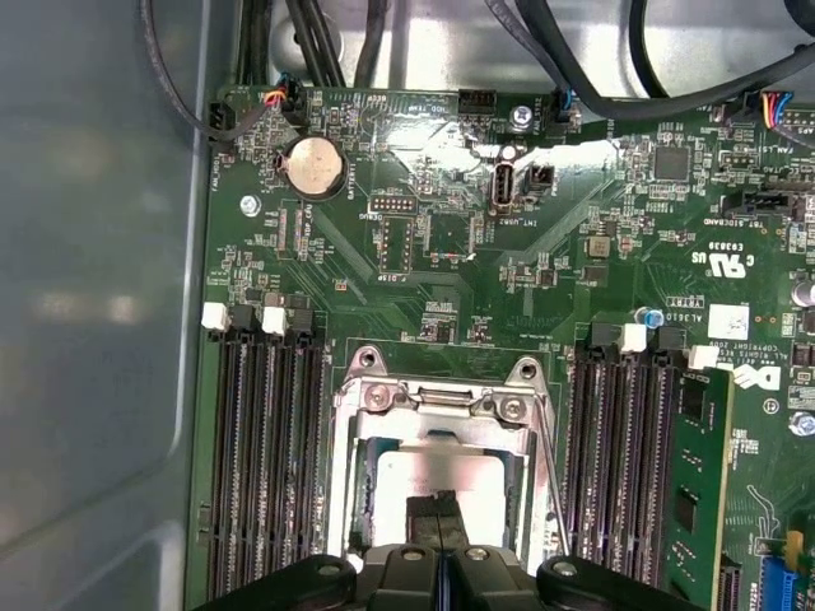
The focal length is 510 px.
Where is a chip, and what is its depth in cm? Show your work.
Pixel: (671, 159)
Endpoints: (655, 163), (689, 163)
Span in pixels = 689 - 655 = 34 px
True span ≈ 1.1 cm
Depth = focal length * true span / span in pixels = 510 * 1.1 / 34 = 16.5 cm
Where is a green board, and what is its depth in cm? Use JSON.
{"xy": [460, 289], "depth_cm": 17.7}
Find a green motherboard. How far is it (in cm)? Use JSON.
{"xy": [476, 234], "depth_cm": 17.6}
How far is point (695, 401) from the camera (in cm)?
15.4
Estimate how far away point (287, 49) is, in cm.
19.7
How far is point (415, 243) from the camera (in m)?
0.178
